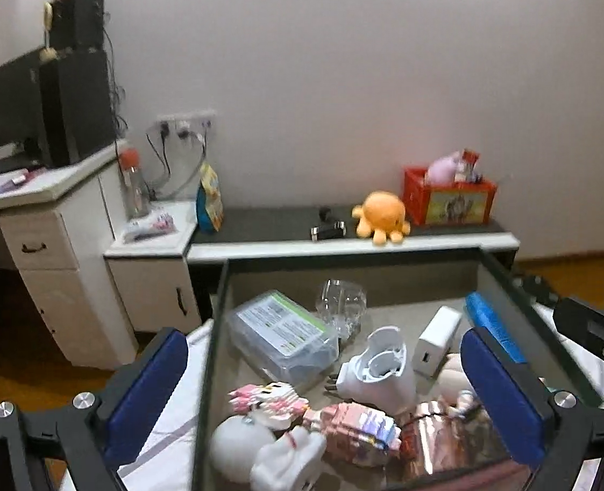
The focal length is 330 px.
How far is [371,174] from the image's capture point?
4.234ft

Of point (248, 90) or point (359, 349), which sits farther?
point (248, 90)

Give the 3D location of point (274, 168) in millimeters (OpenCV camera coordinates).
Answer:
(-108, -299, 1260)

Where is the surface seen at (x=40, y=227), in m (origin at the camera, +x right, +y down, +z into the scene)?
(-0.759, -0.042, 0.735)

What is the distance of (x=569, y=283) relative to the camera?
1.430 meters

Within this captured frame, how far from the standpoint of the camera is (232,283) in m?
0.327

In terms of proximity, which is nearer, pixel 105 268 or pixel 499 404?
pixel 499 404

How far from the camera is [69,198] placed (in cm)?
78.0

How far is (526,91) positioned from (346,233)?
3.471 feet

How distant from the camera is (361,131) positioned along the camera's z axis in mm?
1200

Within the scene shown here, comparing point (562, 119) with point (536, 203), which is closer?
point (562, 119)

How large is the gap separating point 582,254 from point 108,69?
275.5 centimetres

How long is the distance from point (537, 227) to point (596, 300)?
576 mm

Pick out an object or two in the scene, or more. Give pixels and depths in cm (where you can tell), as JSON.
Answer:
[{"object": "pink brick donut", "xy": [356, 428], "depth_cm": 17.4}, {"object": "glass", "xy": [343, 302]}, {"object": "clear plastic case", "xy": [281, 332]}, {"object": "white charger", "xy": [440, 342], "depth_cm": 24.2}, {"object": "pink-sided box", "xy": [356, 262], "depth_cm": 33.5}, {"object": "desk", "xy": [7, 197]}]

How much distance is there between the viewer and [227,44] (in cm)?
100.9

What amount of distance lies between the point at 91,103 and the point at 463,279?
3.898 ft

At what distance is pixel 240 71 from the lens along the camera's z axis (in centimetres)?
106.4

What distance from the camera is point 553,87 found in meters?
1.086
